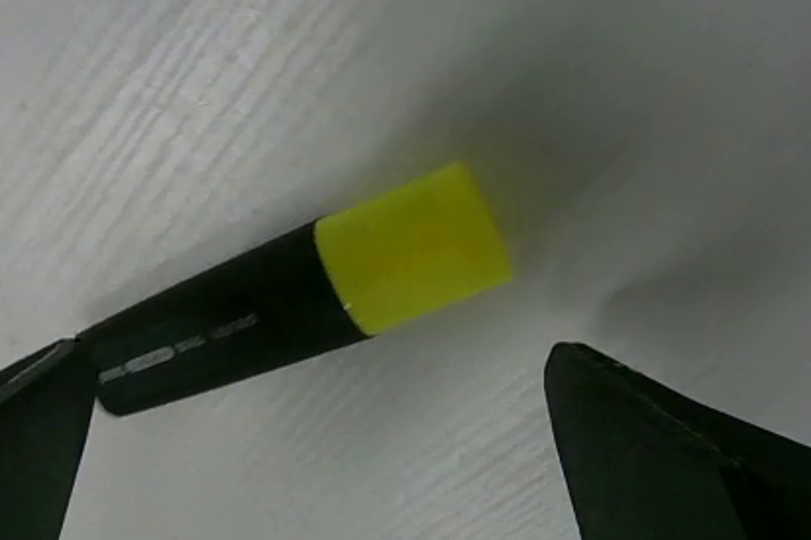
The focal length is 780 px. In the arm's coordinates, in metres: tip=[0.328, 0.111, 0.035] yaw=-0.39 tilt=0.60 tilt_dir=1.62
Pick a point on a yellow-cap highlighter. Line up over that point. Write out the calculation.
Yellow-cap highlighter: pixel (356, 273)
Going straight down, the gripper lands at: (335, 334)
Gap right in the image: about 0.005 m
Gap up in the image: about 0.014 m
Image right, in the arm's axes = (cos(yaw), sin(yaw)) = (cos(-0.39), sin(-0.39)) = (0.925, -0.380)
Image up, in the arm's axes = (-sin(yaw), cos(yaw)) = (0.380, 0.925)
Move = gap right * image right + gap up * image up = 0.005 * (0.925, -0.380) + 0.014 * (0.380, 0.925) = (0.010, 0.011) m
Target = tip + move = (0.328, 0.111) + (0.010, 0.011) = (0.338, 0.122) m
Distance to move = sqrt(0.010^2 + 0.011^2) = 0.015 m
Lined up already (within 0.02 m)? 0.015 < 0.02, so yes
